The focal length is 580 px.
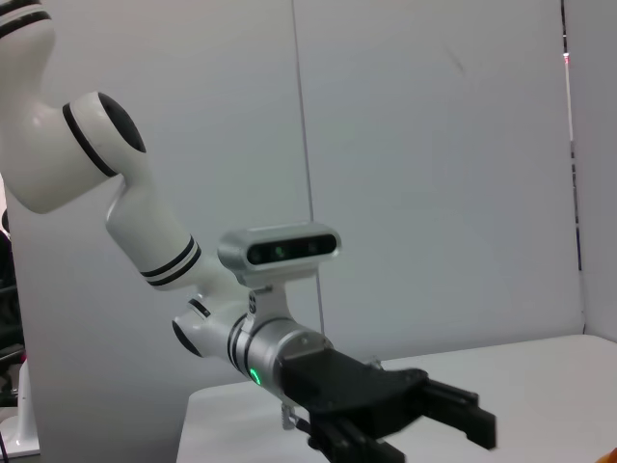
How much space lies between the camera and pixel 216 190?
0.851 m

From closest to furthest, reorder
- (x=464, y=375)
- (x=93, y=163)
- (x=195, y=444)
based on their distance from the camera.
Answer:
(x=93, y=163)
(x=195, y=444)
(x=464, y=375)

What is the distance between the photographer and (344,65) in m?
0.860

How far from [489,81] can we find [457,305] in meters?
0.345

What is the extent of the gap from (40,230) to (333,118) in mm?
440

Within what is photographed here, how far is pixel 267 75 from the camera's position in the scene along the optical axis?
846 mm

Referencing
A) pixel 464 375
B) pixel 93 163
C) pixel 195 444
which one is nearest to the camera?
pixel 93 163

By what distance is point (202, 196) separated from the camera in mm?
849

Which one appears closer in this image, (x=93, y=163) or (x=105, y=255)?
(x=93, y=163)

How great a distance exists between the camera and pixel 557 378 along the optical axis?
29.25 inches

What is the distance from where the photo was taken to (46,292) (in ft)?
2.680

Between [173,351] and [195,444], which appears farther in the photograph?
[173,351]

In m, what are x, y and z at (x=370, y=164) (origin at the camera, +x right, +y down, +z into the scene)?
(0.084, -0.103, 0.878)

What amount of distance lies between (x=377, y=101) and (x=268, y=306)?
490mm

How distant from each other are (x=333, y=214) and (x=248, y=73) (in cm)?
23.9

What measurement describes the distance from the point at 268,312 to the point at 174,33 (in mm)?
516

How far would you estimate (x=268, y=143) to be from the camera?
33.64 inches

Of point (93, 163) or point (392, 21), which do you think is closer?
point (93, 163)

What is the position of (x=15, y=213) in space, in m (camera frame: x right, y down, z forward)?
(-0.407, -0.026, 0.802)

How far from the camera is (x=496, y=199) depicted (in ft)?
2.974

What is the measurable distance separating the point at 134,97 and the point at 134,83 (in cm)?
2.0

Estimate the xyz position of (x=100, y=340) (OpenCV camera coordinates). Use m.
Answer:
(-0.303, 0.153, 0.831)

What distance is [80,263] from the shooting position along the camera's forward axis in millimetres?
818
